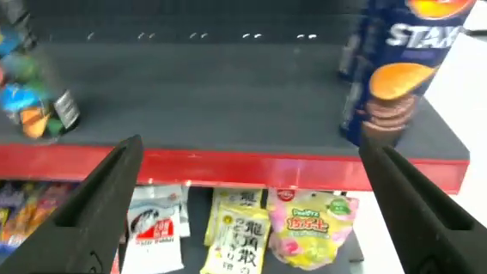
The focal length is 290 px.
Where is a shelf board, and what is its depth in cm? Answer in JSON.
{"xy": [211, 94], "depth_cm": 40.5}
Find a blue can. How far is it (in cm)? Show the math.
Location: (397, 70)
Opposite edges: (361, 42), (430, 81)
Apparent size = sqrt((430 - 361)**2 + (81 - 42)**2) = 79 px
Real size ~ 6.8 cm
Distance from the camera = focal length * real size / apparent size = 290 * 6.8 / 79 = 25.0 cm
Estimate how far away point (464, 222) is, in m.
0.081
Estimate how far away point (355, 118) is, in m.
0.300
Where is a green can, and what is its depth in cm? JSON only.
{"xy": [28, 82], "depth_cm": 27.3}
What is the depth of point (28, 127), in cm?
30.4
